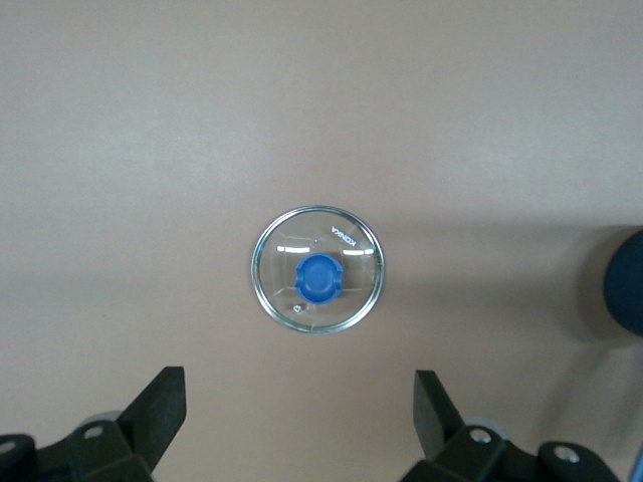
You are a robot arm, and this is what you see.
Query: Is the spot at (300,339) further away from the camera than the spot at (454,413)?
Result: yep
Query: From the camera, how far is the spot at (614,303)? I need it in centimetres. No need to be exact.
Result: 52 cm
Query: Let me know whether the spot at (104,341) is farther from the camera than 40 cm.
Result: yep
Query: Say whether the spot at (295,405) is located less than 100 cm from the camera that shot this.
Result: yep
Query: Estimate depth: the spot at (13,290). I need it in centimetres. No need to be exact.
Result: 51 cm
Query: how far apart the spot at (300,339) and the spot at (13,290)
I need it in centimetres. No need to be exact.
Result: 39 cm
Query: How far is the spot at (576,353) from where the picture was taken? I need it in centimetres. No need to be exact.
Result: 55 cm
